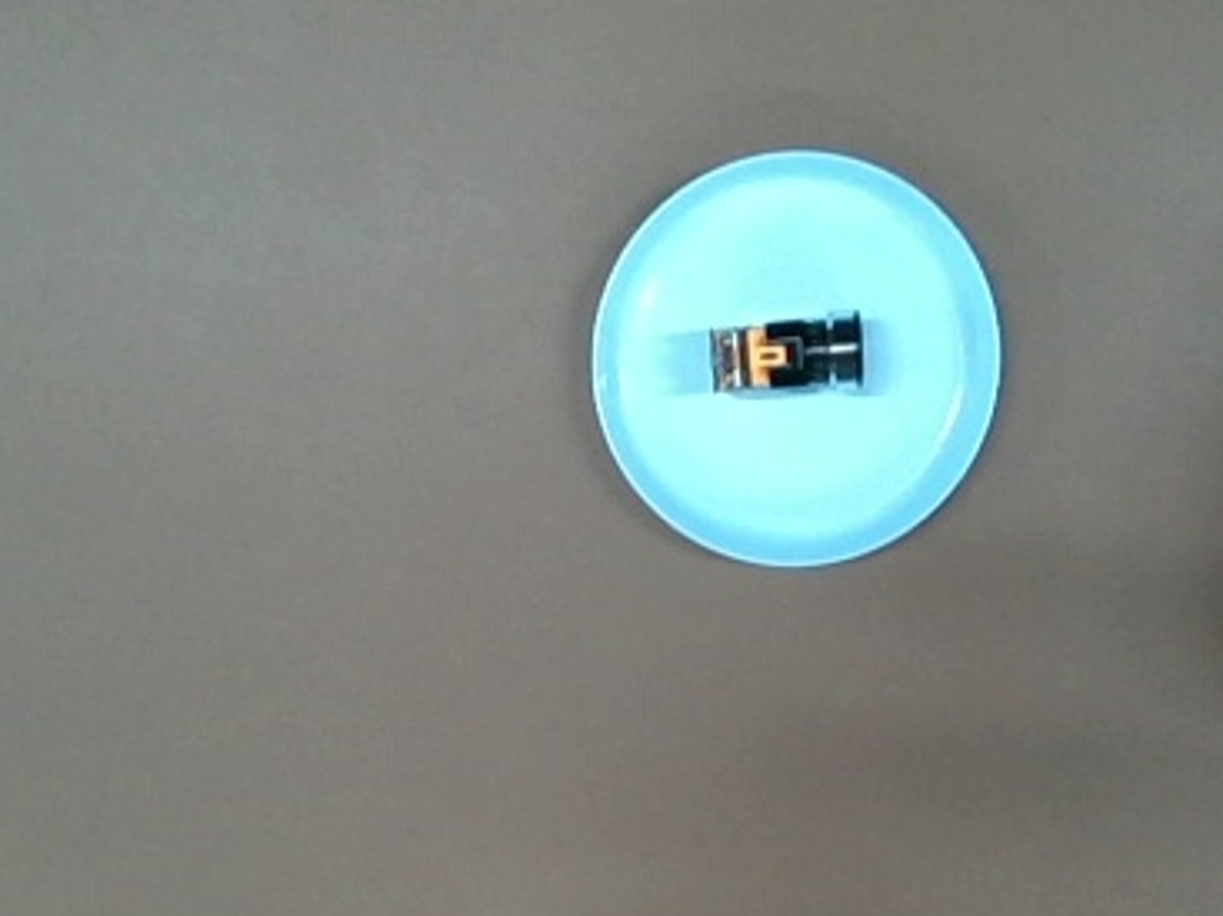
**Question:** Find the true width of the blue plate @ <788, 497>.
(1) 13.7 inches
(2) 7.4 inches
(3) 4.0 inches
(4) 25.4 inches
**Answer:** 2

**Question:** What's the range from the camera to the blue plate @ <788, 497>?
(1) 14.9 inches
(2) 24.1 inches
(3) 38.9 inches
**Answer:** 2

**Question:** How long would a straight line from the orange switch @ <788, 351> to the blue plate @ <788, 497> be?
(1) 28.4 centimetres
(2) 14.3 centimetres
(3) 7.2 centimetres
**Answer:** 3

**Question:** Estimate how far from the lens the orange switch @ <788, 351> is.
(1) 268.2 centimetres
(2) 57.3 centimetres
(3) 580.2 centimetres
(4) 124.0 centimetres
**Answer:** 2

